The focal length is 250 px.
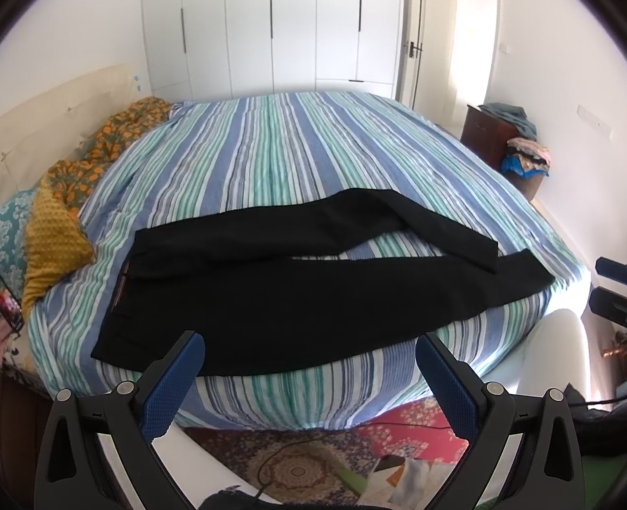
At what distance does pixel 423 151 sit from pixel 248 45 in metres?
1.90

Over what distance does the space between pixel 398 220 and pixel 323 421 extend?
0.44 meters

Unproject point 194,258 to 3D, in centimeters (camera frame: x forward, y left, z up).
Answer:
(44.1, 22.2, -0.5)

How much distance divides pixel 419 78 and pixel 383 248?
280.7 centimetres

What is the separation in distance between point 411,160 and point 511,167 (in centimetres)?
147.7

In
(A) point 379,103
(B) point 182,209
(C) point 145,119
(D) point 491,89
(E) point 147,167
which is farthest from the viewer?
(D) point 491,89

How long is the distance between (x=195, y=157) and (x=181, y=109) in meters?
0.81

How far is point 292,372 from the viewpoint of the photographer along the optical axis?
319 mm

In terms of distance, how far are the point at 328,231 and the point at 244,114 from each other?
1007 millimetres

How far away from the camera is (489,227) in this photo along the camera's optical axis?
57.1 cm

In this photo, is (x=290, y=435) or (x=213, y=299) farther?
(x=290, y=435)

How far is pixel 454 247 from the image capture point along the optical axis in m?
0.50

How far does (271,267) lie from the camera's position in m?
0.46

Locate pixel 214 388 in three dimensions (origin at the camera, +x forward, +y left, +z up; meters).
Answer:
(0.310, 0.142, -0.190)

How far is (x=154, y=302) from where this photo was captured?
0.39 metres

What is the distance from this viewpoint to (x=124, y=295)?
0.40 metres

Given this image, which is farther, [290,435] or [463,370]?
[290,435]

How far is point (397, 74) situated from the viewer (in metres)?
2.07

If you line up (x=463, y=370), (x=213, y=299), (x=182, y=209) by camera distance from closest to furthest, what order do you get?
(x=463, y=370)
(x=213, y=299)
(x=182, y=209)

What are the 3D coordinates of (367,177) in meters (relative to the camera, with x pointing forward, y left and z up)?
(0.691, -0.154, 0.220)

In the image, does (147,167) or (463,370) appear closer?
(463,370)

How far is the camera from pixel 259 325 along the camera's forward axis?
1.201 ft

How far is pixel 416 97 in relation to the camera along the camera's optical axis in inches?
93.46
